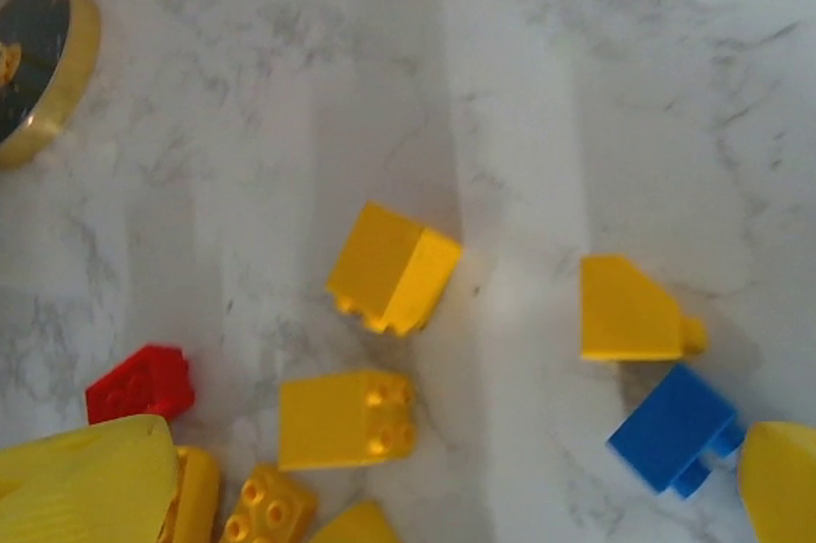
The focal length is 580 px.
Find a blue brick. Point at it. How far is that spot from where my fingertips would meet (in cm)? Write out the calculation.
Where the fingertips would meet: pixel (457, 449), depth ~ 9.3 cm
Blue brick: pixel (674, 431), depth ~ 15.7 cm
Ahead = object depth - fingertip depth = 15.7 - 9.3 = 6.4 cm
Right of the fingertips ~ 6.0 cm
Down from the fingertips ~ 2.0 cm
Distance = sqrt(ahead**2 + right**2 + down**2) = sqrt(6.4**2 + 6.0**2 + 2.0**2) = 9.0 cm
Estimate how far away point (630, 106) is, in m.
0.222
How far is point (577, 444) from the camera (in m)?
0.197
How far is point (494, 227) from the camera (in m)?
0.235
